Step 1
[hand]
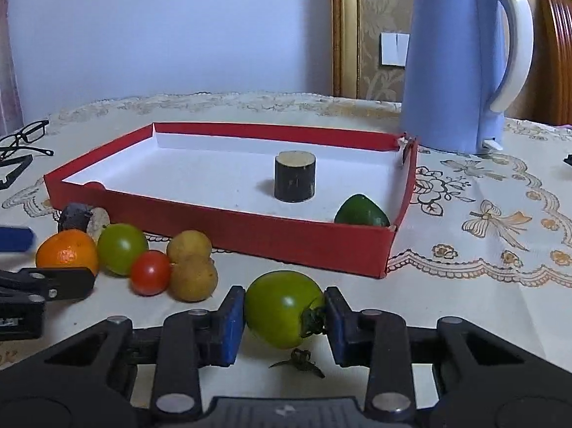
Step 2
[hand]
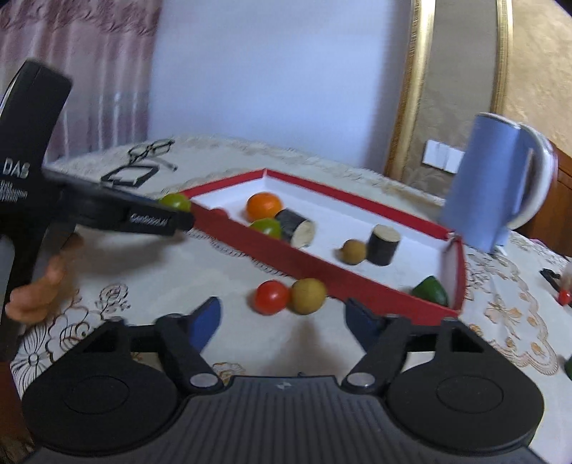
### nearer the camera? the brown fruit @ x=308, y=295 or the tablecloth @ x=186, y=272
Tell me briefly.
The nearer one is the brown fruit.

